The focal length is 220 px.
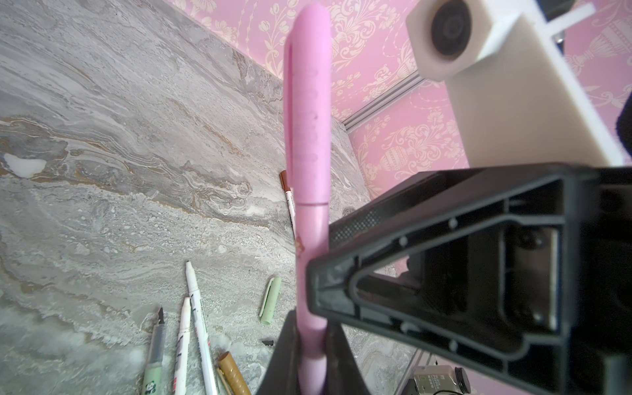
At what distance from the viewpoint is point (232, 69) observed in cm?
44.1

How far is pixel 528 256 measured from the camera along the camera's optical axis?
7.0cm

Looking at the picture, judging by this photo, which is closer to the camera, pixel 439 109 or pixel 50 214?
pixel 50 214

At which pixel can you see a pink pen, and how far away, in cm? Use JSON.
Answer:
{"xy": [312, 227], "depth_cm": 7.1}

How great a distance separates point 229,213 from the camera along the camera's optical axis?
30.9 centimetres

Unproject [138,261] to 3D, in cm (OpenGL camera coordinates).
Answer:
(-16.6, -6.1, -21.1)

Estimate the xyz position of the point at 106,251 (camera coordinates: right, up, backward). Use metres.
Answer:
(-0.184, -0.048, -0.196)

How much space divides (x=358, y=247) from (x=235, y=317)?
250mm

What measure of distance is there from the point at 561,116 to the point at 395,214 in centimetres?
6.1

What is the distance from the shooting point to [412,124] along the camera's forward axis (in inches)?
30.09

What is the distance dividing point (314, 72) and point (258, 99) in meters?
0.452

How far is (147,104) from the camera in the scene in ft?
0.911

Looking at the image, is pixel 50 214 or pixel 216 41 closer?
pixel 50 214

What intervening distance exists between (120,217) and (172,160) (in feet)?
0.282

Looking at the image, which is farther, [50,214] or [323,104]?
[50,214]

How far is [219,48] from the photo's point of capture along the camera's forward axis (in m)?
0.433

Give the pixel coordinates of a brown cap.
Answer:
(284, 179)

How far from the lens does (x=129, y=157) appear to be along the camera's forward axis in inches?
9.39

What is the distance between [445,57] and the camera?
3.74 inches
